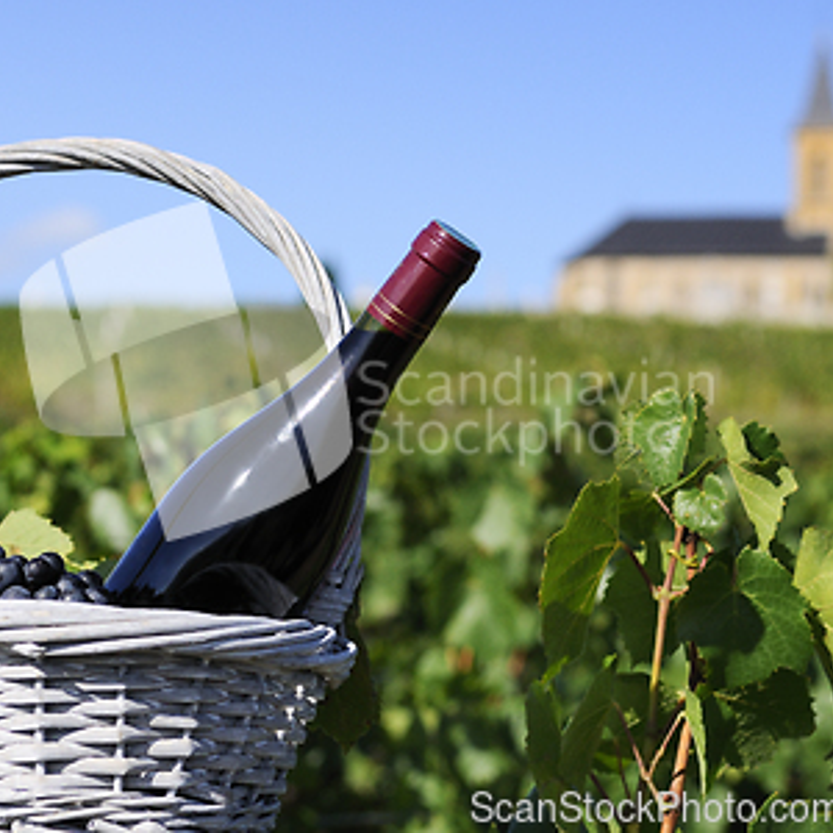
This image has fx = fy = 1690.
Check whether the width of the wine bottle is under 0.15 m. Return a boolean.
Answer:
True
